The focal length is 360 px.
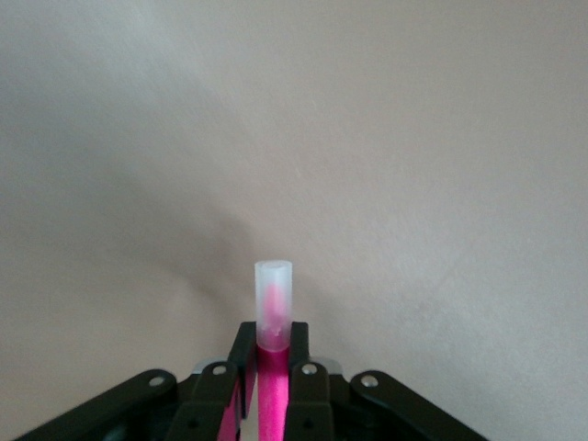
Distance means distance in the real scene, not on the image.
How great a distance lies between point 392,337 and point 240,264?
0.350ft

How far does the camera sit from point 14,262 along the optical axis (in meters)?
0.21

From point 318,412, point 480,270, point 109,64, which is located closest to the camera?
point 318,412

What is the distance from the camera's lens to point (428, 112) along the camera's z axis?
21.2 cm

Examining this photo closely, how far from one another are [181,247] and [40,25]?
0.481ft

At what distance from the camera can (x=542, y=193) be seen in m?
0.22

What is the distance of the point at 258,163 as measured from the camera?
8.31 inches

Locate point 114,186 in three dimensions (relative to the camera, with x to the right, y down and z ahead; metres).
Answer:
(-0.107, -0.022, 0.208)

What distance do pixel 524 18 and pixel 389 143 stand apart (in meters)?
0.11

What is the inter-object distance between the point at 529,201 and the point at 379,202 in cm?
9.5

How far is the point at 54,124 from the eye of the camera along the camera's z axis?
20.4 centimetres

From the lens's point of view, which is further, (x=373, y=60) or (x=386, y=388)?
(x=373, y=60)

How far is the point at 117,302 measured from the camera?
21.4 cm

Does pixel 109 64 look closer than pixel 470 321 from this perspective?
Yes

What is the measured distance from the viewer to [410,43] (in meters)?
0.21

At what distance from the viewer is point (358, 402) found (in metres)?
0.11

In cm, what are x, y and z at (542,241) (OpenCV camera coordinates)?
(15.6, 1.1, 22.4)

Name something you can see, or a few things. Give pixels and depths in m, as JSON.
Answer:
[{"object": "pink marker", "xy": [273, 368], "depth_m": 0.145}]
